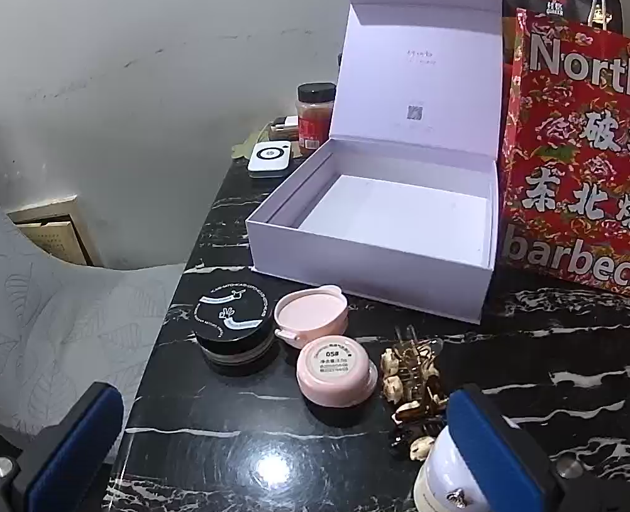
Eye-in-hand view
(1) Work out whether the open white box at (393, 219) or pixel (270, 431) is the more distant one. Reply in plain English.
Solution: Between the open white box at (393, 219) and pixel (270, 431), the object deeper in the scene is the open white box at (393, 219).
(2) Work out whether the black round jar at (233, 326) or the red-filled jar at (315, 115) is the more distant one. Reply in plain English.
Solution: Between the black round jar at (233, 326) and the red-filled jar at (315, 115), the object deeper in the scene is the red-filled jar.
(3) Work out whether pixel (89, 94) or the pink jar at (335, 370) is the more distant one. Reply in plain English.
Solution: Between pixel (89, 94) and the pink jar at (335, 370), the object deeper in the scene is pixel (89, 94).
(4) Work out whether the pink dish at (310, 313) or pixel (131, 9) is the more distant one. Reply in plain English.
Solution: Between the pink dish at (310, 313) and pixel (131, 9), the object deeper in the scene is pixel (131, 9).
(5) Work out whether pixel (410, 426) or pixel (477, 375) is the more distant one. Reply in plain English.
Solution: Between pixel (410, 426) and pixel (477, 375), the object deeper in the scene is pixel (477, 375).
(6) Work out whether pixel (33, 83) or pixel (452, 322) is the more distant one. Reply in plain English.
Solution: Between pixel (33, 83) and pixel (452, 322), the object deeper in the scene is pixel (33, 83).
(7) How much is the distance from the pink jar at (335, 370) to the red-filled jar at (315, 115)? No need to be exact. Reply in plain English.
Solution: The distance separating the pink jar at (335, 370) and the red-filled jar at (315, 115) is roughly 411 mm.
